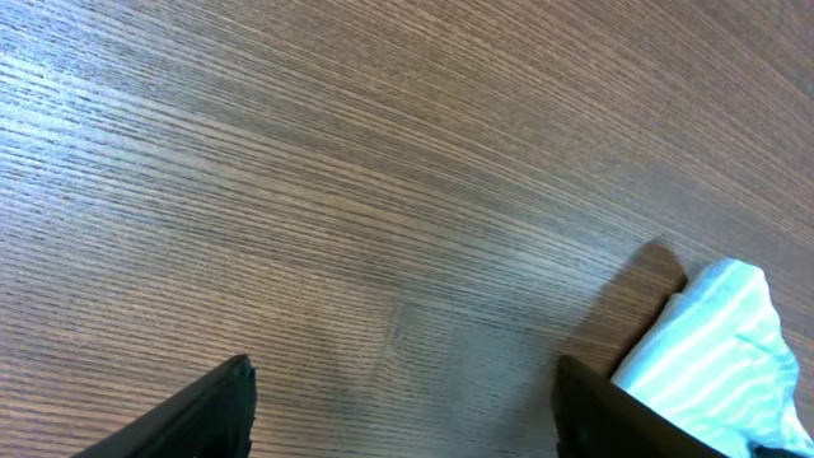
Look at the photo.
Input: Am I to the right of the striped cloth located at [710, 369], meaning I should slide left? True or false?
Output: False
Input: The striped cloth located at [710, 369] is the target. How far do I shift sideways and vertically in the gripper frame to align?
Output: Right 144 mm and down 72 mm
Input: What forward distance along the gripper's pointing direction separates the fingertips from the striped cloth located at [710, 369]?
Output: Around 74 mm
